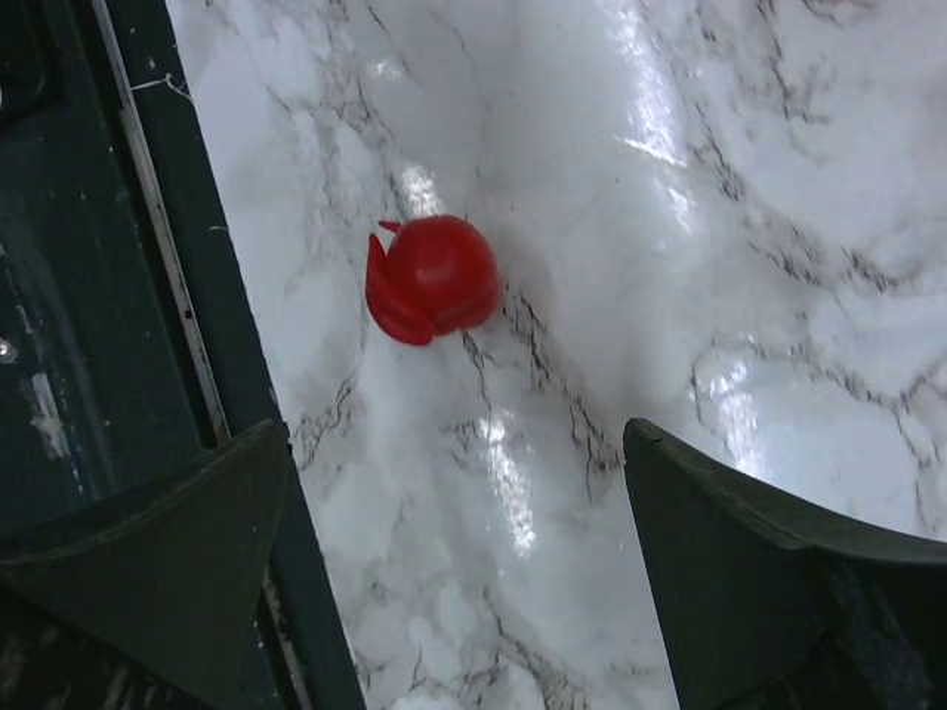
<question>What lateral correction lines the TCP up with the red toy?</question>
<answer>5 millimetres to the left</answer>
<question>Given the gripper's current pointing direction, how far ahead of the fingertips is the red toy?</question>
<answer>around 31 millimetres</answer>
